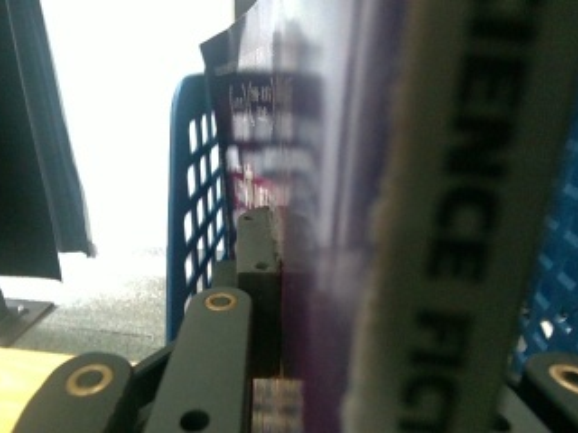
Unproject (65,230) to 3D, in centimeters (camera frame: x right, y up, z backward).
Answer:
(-96.2, -5.9, -161.0)

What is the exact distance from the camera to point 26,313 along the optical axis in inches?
54.00

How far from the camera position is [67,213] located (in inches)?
63.39

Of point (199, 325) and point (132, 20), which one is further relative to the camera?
point (132, 20)

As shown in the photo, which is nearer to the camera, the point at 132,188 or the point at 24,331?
the point at 24,331

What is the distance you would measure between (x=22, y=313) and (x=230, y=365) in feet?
5.476

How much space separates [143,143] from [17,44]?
1.943ft

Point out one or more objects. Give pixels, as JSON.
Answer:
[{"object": "book", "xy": [376, 224]}]

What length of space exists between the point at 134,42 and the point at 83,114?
14.53 inches

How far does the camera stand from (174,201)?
0.156 metres

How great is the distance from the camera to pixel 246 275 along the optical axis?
0.289ft

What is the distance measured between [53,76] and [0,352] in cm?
141.3

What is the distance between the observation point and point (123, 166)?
163.5 centimetres

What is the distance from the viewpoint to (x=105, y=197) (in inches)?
66.48

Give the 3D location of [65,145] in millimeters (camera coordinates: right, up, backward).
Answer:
(-921, 295, -1540)

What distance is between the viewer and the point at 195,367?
61 mm

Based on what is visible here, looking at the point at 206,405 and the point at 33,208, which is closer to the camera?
the point at 206,405

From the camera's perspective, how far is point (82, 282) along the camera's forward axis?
1583 mm
